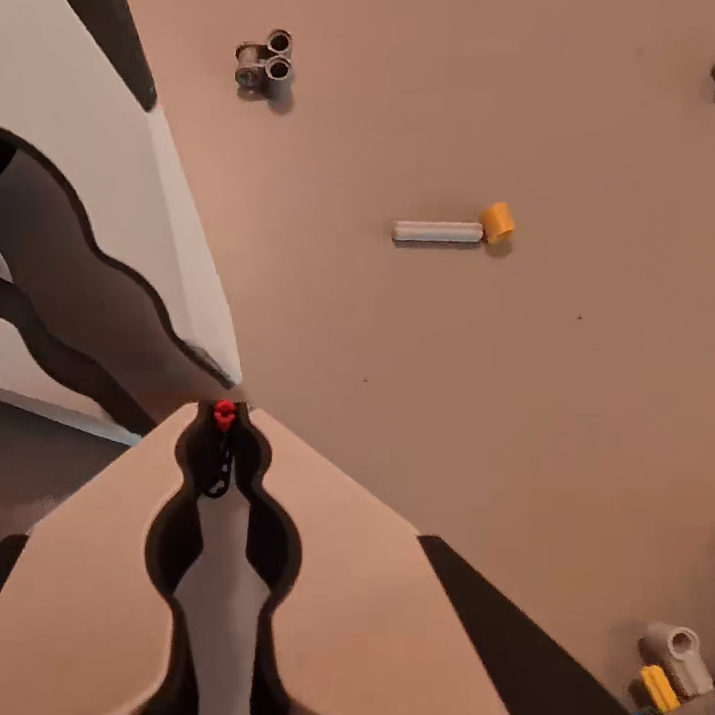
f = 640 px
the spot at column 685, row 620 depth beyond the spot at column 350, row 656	0.10 m
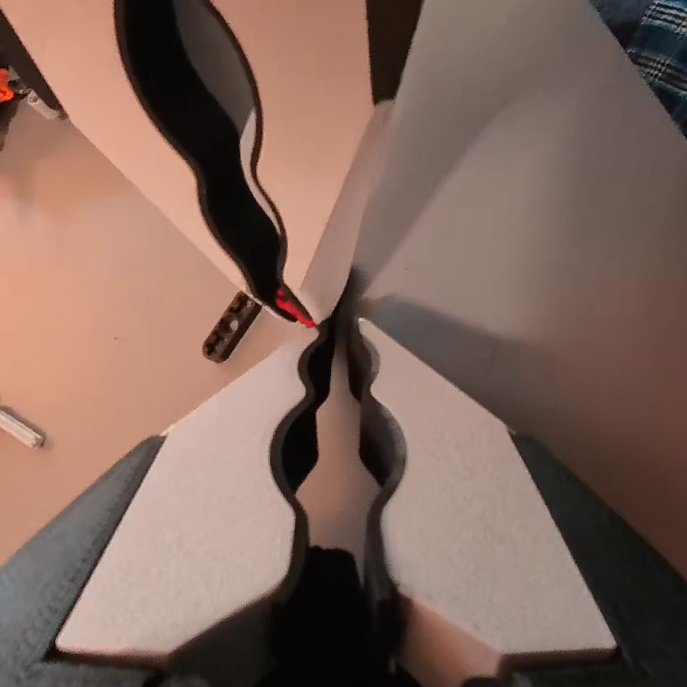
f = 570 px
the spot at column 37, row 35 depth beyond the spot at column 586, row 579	0.03 m
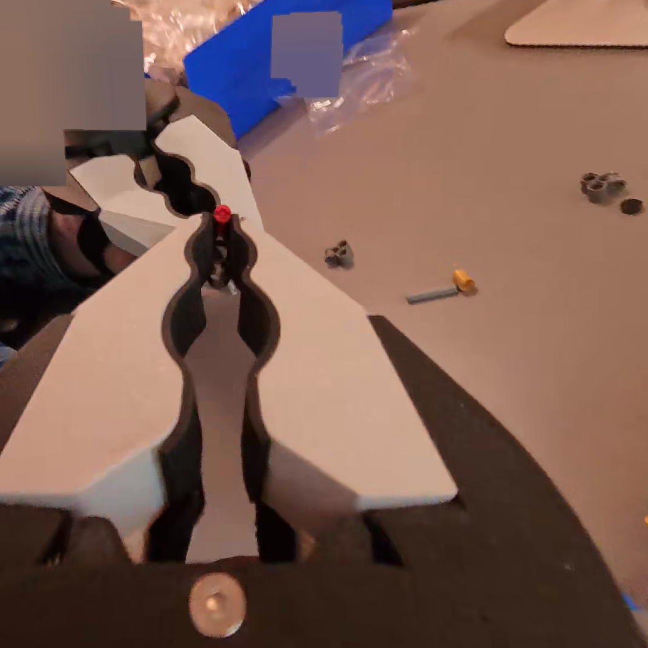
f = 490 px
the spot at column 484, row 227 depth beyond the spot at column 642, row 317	0.06 m
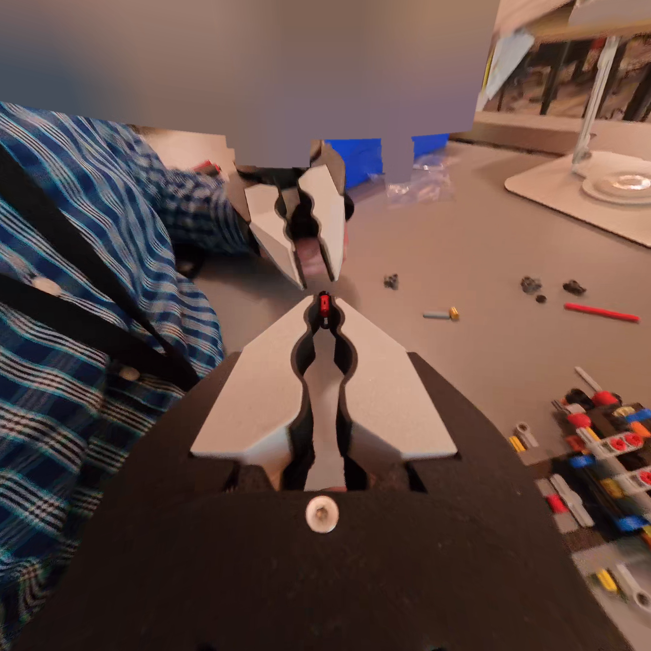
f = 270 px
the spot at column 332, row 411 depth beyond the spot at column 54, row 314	0.09 m
